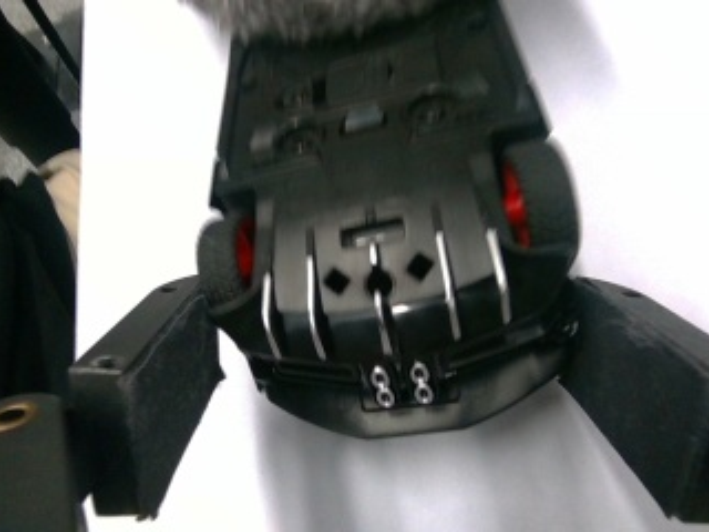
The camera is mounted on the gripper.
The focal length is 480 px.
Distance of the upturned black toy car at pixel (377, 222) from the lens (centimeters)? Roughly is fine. Close to 8 centimeters.
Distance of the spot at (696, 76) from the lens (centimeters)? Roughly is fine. Close to 13 centimeters.
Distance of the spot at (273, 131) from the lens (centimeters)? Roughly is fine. Close to 9 centimeters.
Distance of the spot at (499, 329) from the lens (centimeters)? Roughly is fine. Close to 8 centimeters.
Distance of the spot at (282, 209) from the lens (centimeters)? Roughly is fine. Close to 8 centimeters.
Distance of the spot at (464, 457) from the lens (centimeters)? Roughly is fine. Close to 11 centimeters.
